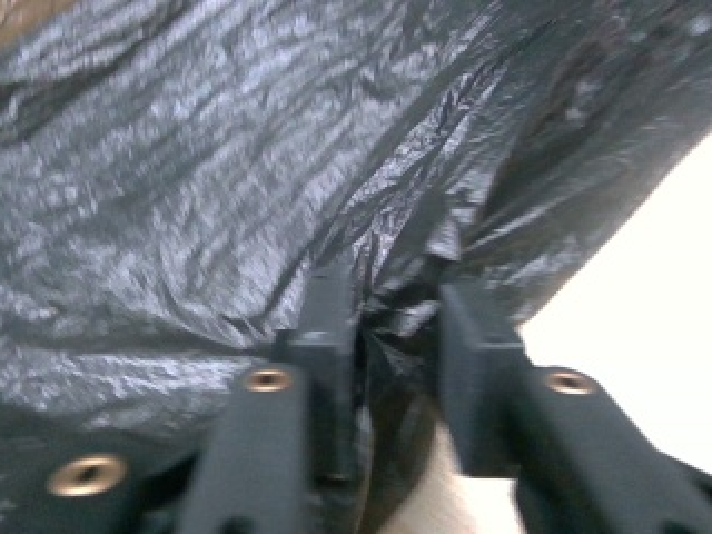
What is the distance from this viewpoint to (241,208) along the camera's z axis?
0.151 m

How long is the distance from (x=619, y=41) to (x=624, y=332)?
4.00 inches

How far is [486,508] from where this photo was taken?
103 mm

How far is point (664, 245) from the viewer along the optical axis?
0.140 m

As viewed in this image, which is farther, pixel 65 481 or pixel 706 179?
pixel 706 179

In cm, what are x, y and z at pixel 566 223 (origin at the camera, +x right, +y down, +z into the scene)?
(5.5, -1.1, 12.9)

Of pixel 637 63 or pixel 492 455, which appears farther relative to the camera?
pixel 637 63

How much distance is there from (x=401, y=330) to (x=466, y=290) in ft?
0.073

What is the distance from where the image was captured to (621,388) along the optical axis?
0.127 m

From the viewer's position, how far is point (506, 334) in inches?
3.03

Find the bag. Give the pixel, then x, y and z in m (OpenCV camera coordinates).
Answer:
(392, 305), at (0.008, 0.009, 0.113)

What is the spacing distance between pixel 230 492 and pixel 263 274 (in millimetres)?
87

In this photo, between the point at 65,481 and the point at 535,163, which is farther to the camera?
the point at 535,163

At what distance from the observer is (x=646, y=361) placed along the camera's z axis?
13.5cm

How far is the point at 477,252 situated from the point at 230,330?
0.216 feet

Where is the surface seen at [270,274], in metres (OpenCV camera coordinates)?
(-0.024, 0.002, 0.133)

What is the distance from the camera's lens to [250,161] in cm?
16.2

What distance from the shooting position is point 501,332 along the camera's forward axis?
78mm
